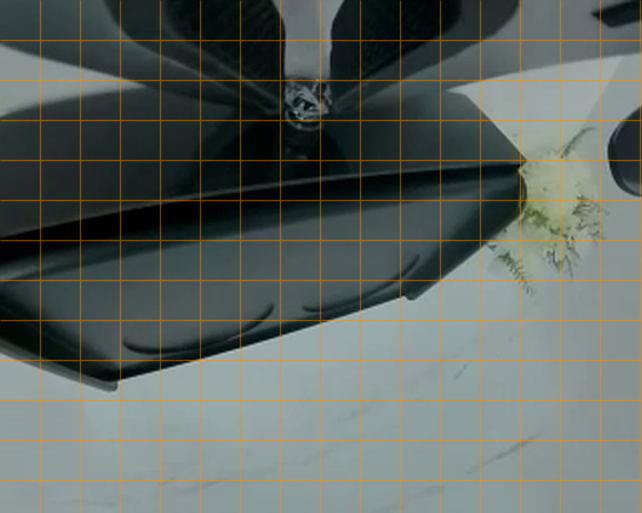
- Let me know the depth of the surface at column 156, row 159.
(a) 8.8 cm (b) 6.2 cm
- (a) 8.8 cm
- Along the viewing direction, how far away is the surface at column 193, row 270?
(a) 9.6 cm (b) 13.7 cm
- (a) 9.6 cm
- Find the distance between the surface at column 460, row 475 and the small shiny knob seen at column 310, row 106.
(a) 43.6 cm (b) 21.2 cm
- (a) 43.6 cm
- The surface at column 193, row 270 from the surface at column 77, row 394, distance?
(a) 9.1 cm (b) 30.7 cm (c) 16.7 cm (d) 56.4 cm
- (d) 56.4 cm
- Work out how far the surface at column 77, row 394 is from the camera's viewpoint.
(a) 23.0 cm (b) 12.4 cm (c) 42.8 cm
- (c) 42.8 cm
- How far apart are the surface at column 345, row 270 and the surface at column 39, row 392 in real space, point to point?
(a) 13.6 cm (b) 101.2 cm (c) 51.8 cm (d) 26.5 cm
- (c) 51.8 cm
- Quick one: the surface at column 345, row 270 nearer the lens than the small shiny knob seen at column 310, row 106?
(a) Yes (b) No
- (b) No
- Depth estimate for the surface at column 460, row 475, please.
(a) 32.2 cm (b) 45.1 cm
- (a) 32.2 cm
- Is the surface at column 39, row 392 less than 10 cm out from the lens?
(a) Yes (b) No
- (b) No
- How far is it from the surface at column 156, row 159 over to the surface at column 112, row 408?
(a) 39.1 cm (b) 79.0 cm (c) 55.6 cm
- (c) 55.6 cm
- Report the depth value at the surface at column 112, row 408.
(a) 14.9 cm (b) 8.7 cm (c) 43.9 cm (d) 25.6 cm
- (c) 43.9 cm
